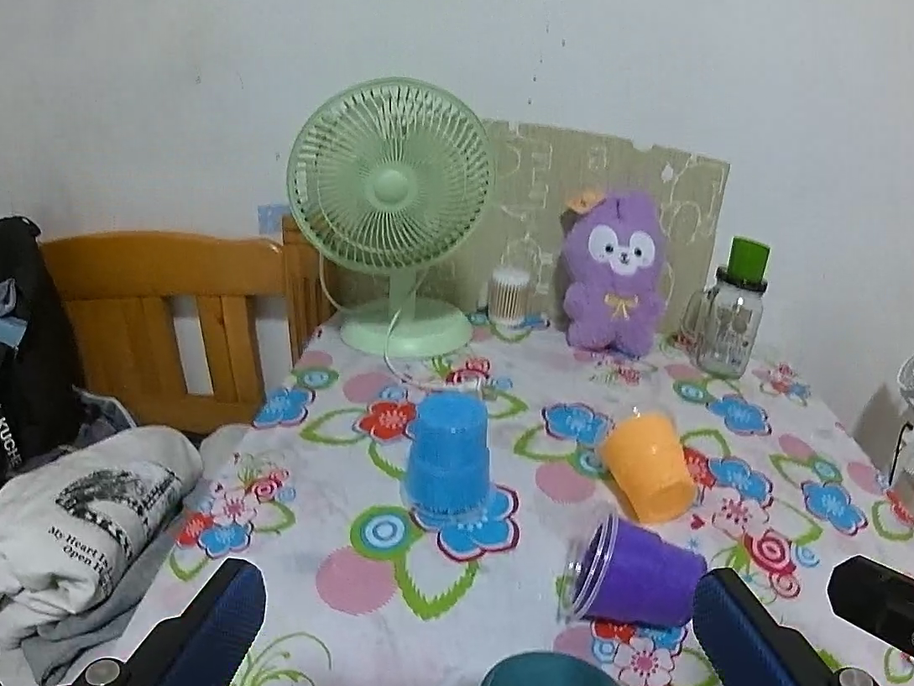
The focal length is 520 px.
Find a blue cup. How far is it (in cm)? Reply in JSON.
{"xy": [449, 457], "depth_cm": 37.6}
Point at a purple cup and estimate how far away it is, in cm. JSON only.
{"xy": [630, 578], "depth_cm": 28.7}
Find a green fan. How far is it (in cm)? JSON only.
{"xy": [393, 164], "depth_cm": 46.4}
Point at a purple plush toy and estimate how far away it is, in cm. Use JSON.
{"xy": [617, 244], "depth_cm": 63.9}
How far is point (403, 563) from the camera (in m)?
0.356
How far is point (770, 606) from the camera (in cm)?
33.0
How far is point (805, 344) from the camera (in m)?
0.774
